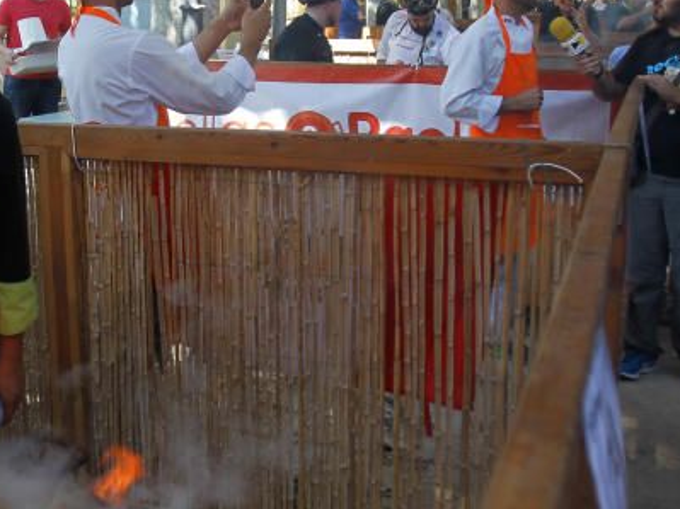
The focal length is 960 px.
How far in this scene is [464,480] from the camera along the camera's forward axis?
3221 millimetres

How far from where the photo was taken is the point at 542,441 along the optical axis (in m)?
1.06

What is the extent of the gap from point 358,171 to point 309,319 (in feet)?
1.74

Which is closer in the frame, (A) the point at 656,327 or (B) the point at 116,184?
(B) the point at 116,184

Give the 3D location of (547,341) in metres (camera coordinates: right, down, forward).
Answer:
(0.28, 0.12, 1.37)

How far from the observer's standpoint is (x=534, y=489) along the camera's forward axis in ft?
3.18

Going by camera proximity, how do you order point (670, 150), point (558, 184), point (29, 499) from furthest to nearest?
point (670, 150)
point (558, 184)
point (29, 499)

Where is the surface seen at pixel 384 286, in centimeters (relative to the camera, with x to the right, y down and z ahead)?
(13, 10, 317)

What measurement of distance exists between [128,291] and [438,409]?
1.14m

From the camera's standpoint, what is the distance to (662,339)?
6.37m

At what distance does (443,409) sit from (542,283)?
53 cm

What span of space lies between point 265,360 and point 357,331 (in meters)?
0.34

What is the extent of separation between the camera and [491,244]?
3.07 metres

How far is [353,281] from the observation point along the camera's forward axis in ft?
10.4

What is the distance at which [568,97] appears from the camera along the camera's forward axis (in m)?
5.92

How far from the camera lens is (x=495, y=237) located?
121 inches

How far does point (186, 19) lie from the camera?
34.6 ft

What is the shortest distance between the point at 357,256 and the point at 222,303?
50 centimetres

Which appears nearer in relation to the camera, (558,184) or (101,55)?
(558,184)

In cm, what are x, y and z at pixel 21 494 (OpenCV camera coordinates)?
(-75, 57, 222)

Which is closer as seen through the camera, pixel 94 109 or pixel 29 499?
pixel 29 499

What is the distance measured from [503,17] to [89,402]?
10.6 feet

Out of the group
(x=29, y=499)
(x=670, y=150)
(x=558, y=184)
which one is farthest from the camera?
(x=670, y=150)
